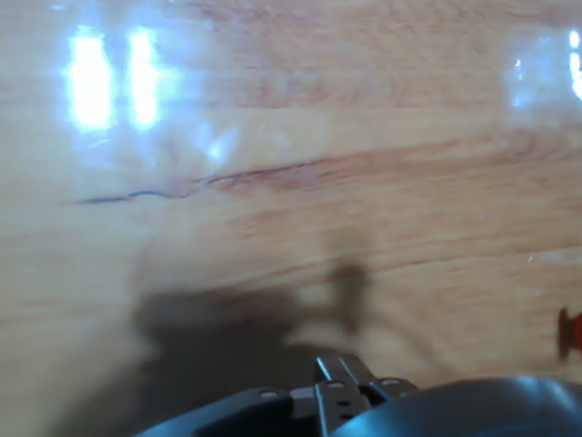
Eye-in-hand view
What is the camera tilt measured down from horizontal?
77°.
